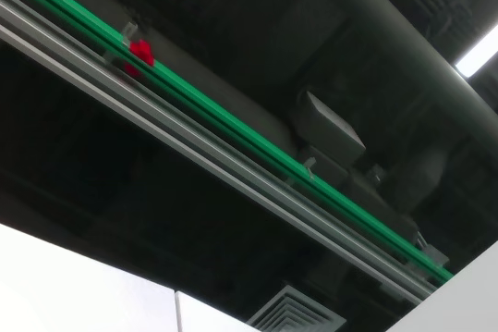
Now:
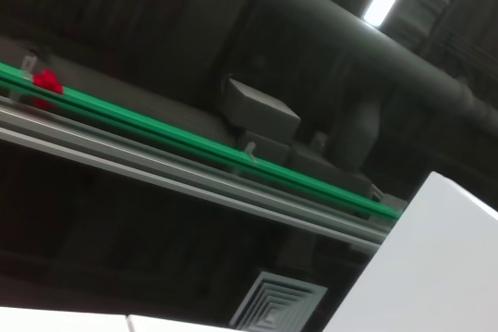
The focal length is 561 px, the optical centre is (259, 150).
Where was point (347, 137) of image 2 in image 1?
[406, 178]
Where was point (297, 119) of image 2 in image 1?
[362, 148]
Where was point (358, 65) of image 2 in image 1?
[436, 110]
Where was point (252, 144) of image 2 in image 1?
[313, 160]
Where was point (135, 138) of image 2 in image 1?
[205, 124]
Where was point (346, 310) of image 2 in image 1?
out of view
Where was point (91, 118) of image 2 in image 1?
[171, 96]
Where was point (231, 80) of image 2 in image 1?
[308, 93]
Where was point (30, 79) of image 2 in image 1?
[128, 45]
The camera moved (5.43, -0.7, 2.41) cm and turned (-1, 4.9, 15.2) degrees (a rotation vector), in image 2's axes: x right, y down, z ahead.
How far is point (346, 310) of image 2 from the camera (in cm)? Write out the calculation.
Same point in image 1: out of view, so can't triangulate
Depth by eye ~ 106.0 cm
